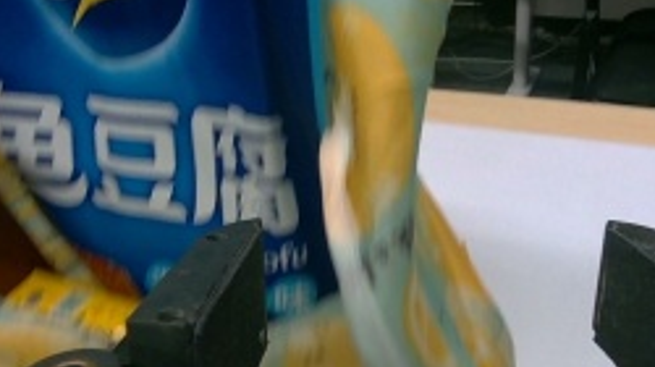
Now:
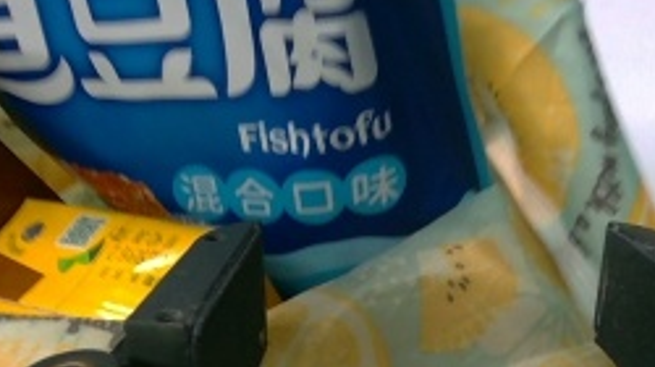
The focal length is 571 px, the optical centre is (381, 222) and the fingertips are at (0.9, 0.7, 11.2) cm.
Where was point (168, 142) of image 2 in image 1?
[147, 246]
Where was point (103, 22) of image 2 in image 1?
[115, 158]
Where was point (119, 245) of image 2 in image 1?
[97, 315]
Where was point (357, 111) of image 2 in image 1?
[281, 242]
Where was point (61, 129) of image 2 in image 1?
[70, 225]
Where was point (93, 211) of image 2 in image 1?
[82, 287]
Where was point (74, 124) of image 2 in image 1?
[80, 223]
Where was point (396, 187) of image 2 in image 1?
[309, 297]
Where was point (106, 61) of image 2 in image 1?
[111, 183]
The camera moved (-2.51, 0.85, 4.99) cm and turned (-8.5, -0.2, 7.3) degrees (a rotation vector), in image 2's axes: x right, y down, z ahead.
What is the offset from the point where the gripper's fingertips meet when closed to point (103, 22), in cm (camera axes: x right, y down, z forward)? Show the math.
Match in image 1: (115, 158)
Lens distortion: small
Without the rotation = (115, 158) rotated by (8.5, 0.2, -7.3) degrees = (100, 106)
Parallax in y = 106 - 22 = 84 px
Pixels from centre = 106 - 222 = -116 px
Depth = (focal length * move down - pixels from centre * move ahead) / parallax = (571 * 0.85 - (-116) * 4.99) / 84 = (485.35 - (-578.84)) / 84 = 1064.19 / 84 = 12.7 cm
Right of the camera = (x - centre x) * depth / focal length = (103 - 381) * 12.7 / 571 = -6.2 cm
Down from the camera = (y - centre y) * depth / focal length = (22 - 222) * 12.7 / 571 = -4.4 cm
From the fingertips = (right, down, depth) - fingertips = (-6.2, -4.4, 12.7) - (0.9, 0.7, 11.2) = (-7.1, -5.1, 1.5) cm
Would the fingertips close on that exact spot? no
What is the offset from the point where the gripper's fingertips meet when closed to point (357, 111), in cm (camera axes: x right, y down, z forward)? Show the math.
Match in image 1: (281, 242)
Lens distortion: small
Without the rotation = (281, 242) rotated by (8.5, 0.2, -7.3) degrees = (281, 170)
Parallax in x = 281 - 357 = -76 px
Pixels from centre = 281 - 381 = -100 px
Depth = (focal length * move right - pixels from centre * move ahead) / parallax = (571 * (-2.51) - (-100) * 4.99) / (-76) = (-1433.21 - (-499)) / (-76) = -934.21 / (-76) = 12.3 cm
Right of the camera = (x - centre x) * depth / focal length = (357 - 381) * 12.3 / 571 = -0.5 cm
Down from the camera = (y - centre y) * depth / focal length = (111 - 222) * 12.3 / 571 = -2.4 cm
From the fingertips = (right, down, depth) - fingertips = (-0.5, -2.4, 12.3) - (0.9, 0.7, 11.2) = (-1.4, -3.1, 1.1) cm
Would the fingertips close on that exact spot? no
